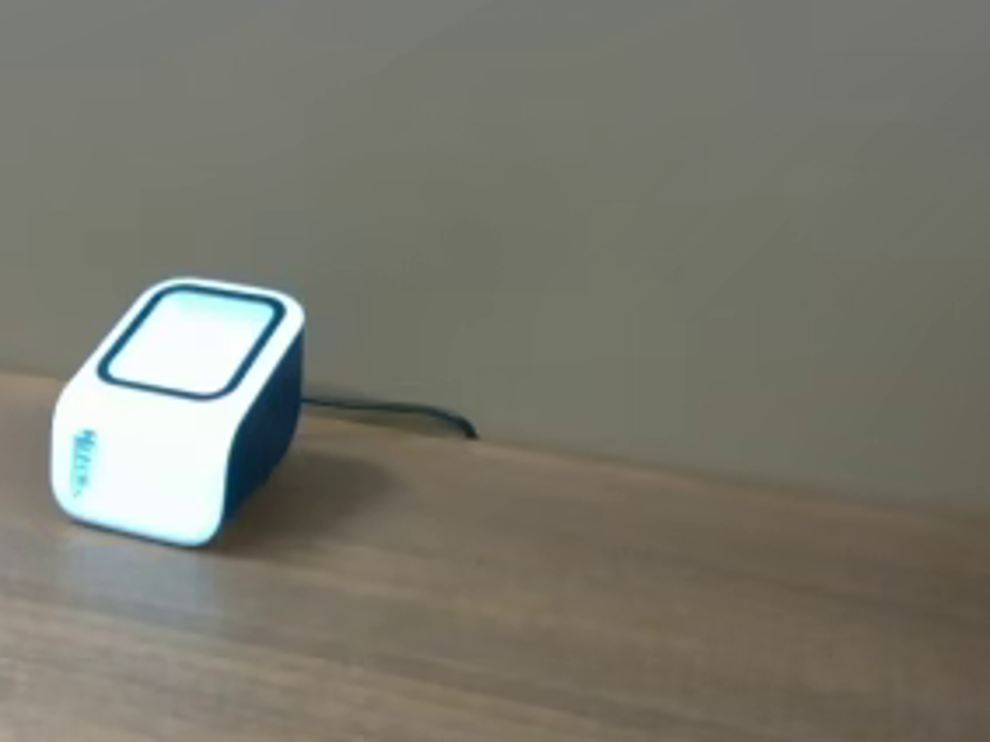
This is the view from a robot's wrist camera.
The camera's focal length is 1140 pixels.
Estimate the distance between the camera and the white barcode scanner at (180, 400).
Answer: Roughly 0.504 meters.
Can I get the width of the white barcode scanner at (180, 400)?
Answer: I'd estimate 0.108 meters.
